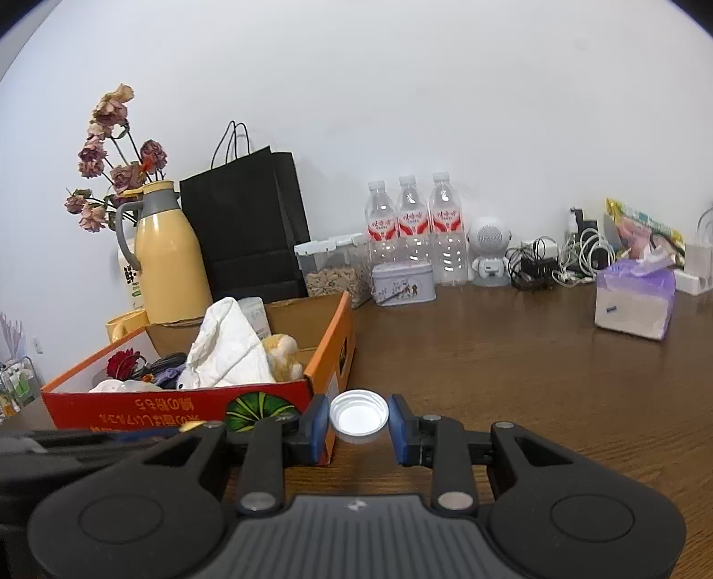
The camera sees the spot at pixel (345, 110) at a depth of 63.9 cm.
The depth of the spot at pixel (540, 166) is 58.7 cm.
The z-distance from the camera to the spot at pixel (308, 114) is 65.4 cm.
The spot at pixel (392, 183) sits 66.0 cm from the camera.
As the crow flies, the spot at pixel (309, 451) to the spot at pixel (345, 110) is 69.7 cm.
